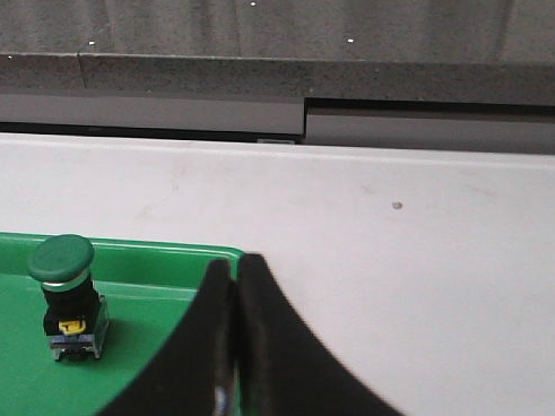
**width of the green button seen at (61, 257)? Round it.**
around 4 cm

